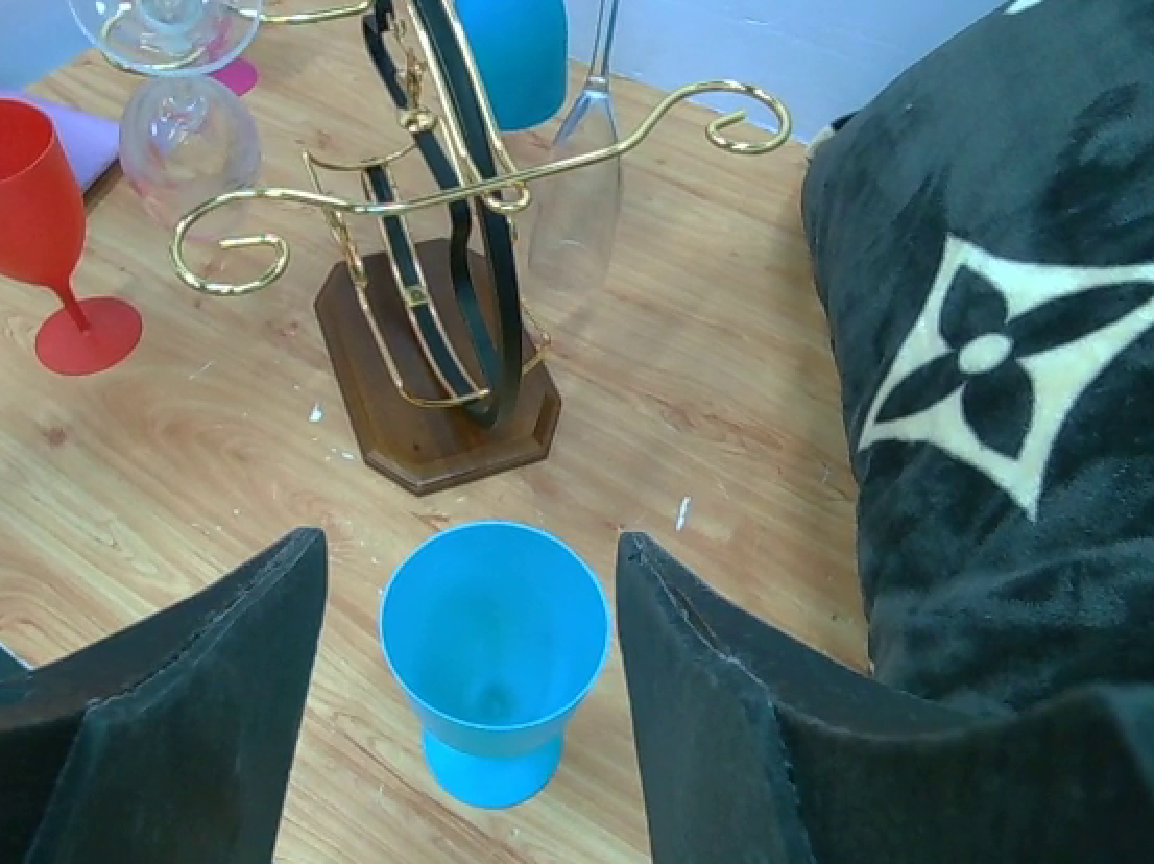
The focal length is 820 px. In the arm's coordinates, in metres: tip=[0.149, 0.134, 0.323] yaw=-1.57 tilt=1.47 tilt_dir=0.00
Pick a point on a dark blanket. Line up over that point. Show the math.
Dark blanket: pixel (990, 209)
Going straight down, the gripper lands at: (476, 839)
Offset right in the picture ≈ 0.240 m
Offset up in the picture ≈ 0.238 m
Picture right, in the arm's axes = (cos(yaw), sin(yaw)) = (cos(-1.57), sin(-1.57)) = (0.001, -1.000)
Picture up, in the arm's axes = (-sin(yaw), cos(yaw)) = (1.000, 0.001)
Move = offset right × picture right + offset up × picture up = 0.240 × (0.001, -1.000) + 0.238 × (1.000, 0.001) = (0.238, -0.240) m
Goal = tip + move = (0.149, 0.134) + (0.238, -0.240) = (0.387, -0.106) m
Length of the move = √(0.238² + (-0.240)²) = 0.338 m
Lined up before moving (within 0.02 m)? 0.338 ≥ 0.02, so no
